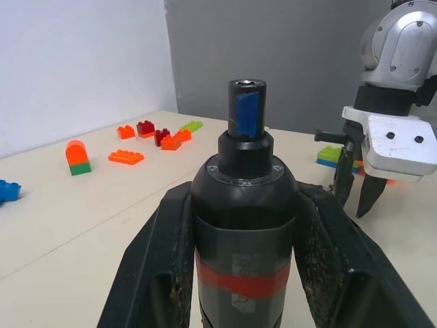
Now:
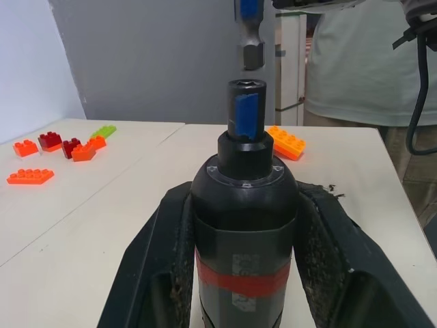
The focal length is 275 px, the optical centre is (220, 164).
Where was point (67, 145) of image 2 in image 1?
[158, 134]
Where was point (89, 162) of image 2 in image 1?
[174, 152]
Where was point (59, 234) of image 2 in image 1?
[140, 212]
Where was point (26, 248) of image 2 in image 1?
[114, 218]
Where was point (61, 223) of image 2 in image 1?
[143, 202]
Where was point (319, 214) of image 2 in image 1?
on the gripper
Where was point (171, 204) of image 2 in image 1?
on the gripper
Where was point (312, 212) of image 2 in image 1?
on the gripper
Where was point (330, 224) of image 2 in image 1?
on the gripper
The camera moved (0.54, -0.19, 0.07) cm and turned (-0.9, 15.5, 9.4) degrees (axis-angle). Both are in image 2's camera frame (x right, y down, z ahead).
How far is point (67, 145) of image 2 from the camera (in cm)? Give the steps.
In image 1: (158, 134)
Lens distortion: small
Without the rotation = (158, 134) rotated by (0.9, -15.5, -9.4) degrees = (68, 144)
Disparity in x = 68 - 67 = 1 px, too small to triangulate
Depth ≈ 55.7 cm
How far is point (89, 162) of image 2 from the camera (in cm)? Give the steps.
In image 1: (174, 152)
Lens distortion: small
Without the rotation = (174, 152) rotated by (0.9, -15.5, -9.4) degrees = (90, 161)
Disparity in x = 90 - 89 = 1 px, too small to triangulate
Depth ≈ 53.2 cm
